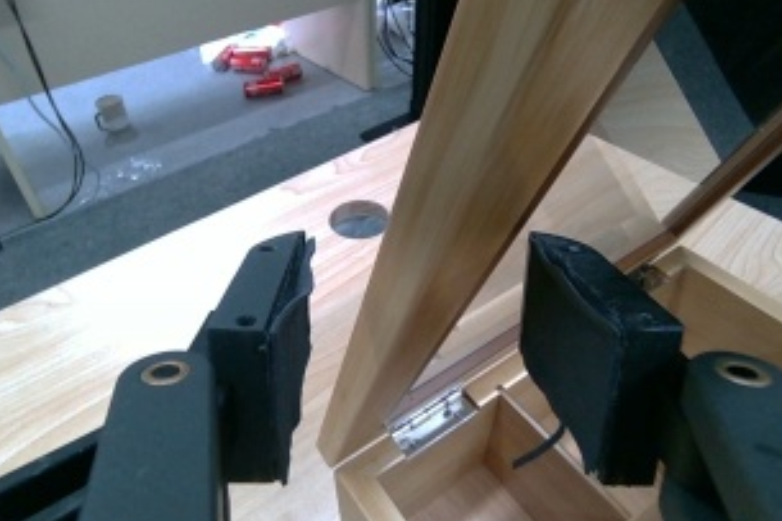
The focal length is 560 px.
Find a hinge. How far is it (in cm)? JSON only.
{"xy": [434, 419], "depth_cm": 23.7}
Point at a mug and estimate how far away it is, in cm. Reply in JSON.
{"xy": [111, 119], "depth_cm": 185.8}
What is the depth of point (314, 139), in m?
1.80
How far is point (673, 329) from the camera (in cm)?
7.1
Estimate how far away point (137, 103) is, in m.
2.02
